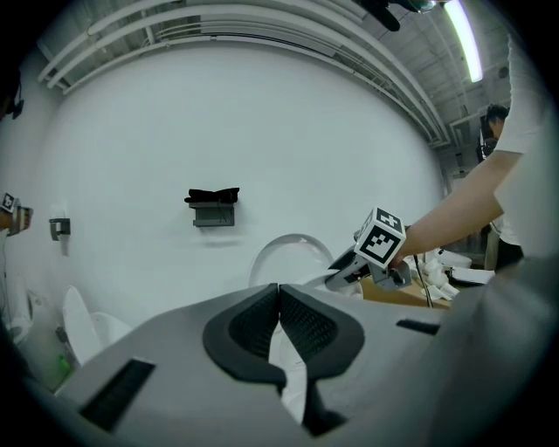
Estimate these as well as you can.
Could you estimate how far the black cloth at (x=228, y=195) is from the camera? 46.3cm
